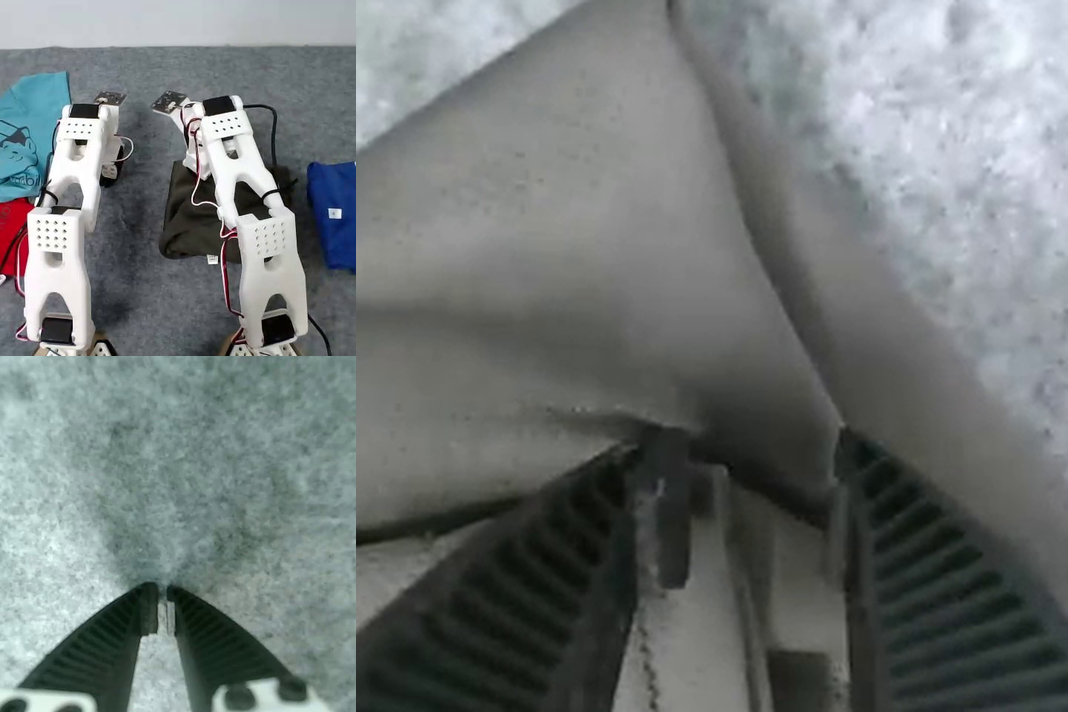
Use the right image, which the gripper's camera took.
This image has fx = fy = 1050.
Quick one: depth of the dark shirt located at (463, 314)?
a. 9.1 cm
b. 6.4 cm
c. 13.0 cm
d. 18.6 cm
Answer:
c.
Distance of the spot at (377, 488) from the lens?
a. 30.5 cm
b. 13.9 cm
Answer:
b.
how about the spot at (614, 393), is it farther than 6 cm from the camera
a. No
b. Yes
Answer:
b.
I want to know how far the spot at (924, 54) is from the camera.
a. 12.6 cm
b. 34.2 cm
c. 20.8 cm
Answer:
a.
